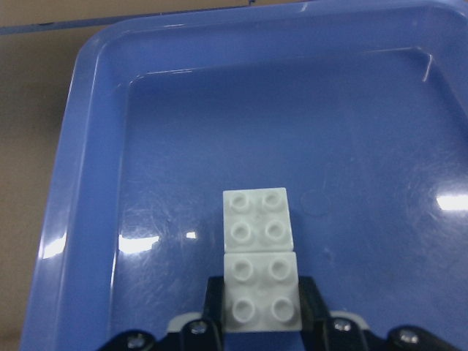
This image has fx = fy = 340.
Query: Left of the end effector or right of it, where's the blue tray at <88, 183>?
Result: Left.
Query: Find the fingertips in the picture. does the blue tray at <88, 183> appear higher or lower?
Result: Higher.
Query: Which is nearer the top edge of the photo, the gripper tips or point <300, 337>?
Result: The gripper tips.
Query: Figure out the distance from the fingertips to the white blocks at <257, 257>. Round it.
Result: Around 2 centimeters.
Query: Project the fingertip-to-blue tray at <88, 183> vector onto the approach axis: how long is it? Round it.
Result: Around 2 centimeters.
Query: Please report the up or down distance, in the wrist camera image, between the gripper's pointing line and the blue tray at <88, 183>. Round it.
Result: Up by 5 centimeters.
